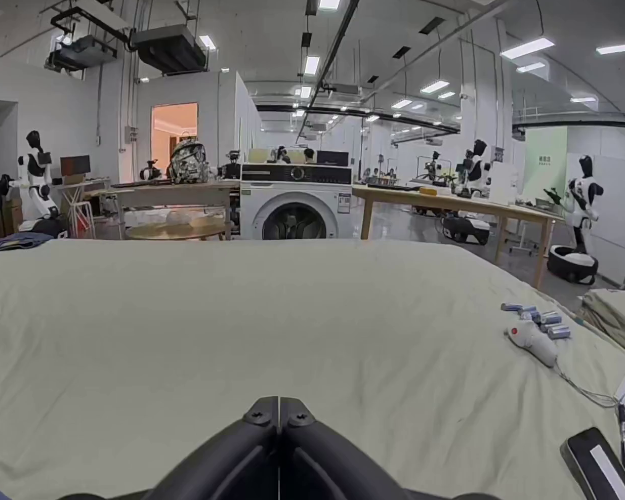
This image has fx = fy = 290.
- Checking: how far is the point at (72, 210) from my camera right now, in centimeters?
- Roughly 319.1 centimeters from the viewpoint.
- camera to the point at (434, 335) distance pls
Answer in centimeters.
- The depth is 45.7 centimeters.
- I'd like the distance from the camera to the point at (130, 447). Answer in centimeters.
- Roughly 20.2 centimeters.
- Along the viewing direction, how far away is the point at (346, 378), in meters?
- Looks like 0.348 meters.
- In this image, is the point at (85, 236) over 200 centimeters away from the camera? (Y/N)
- Y.
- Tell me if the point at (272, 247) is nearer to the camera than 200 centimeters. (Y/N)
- Y.
